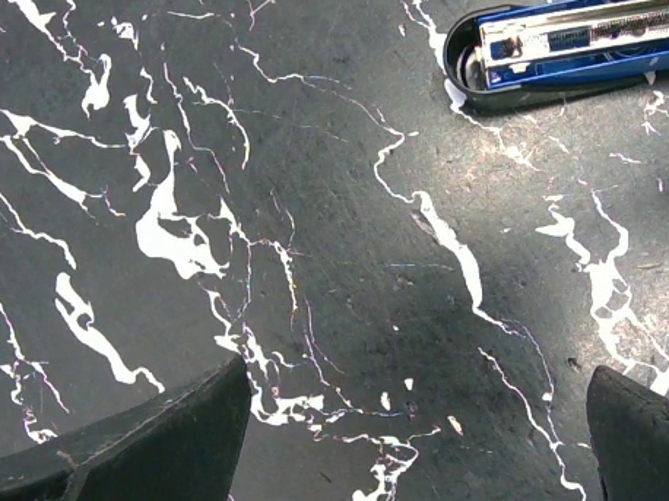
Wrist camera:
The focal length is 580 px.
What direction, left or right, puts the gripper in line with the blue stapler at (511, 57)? right
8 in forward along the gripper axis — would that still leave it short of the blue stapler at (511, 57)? no
